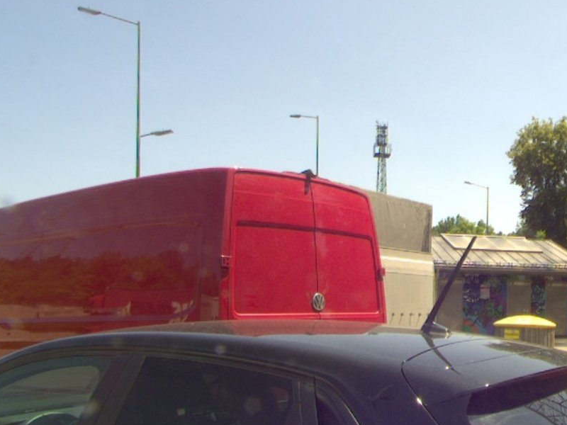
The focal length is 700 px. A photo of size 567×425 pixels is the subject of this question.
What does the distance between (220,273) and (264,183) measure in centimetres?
76

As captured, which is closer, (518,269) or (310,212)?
(310,212)

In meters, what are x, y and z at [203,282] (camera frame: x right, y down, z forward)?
(-0.55, 0.49, 5.17)

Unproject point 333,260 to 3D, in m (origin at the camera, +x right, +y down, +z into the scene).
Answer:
(0.41, 0.37, 5.75)

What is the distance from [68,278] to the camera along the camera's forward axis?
6.58 meters

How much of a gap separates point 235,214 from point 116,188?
1.46 m

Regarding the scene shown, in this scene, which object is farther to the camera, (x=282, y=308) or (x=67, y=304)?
(x=67, y=304)

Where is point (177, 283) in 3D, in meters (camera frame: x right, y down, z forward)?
(-0.76, 0.52, 5.40)

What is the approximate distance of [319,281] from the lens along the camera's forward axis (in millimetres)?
5590

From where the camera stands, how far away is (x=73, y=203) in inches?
268

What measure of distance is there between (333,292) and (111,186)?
210 centimetres

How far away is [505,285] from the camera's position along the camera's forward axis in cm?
2840

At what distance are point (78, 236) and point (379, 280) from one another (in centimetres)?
264

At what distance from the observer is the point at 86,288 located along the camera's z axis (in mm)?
6315

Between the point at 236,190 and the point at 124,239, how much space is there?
1259 millimetres

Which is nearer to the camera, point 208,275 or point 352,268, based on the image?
point 208,275

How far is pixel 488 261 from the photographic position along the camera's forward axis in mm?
27619

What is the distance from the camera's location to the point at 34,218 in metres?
7.29

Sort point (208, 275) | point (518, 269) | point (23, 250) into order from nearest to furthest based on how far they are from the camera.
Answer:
point (208, 275) < point (23, 250) < point (518, 269)

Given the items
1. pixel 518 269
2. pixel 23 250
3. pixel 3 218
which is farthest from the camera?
pixel 518 269

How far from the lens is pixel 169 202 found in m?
5.66

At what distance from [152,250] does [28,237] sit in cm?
209

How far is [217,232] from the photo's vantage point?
204 inches
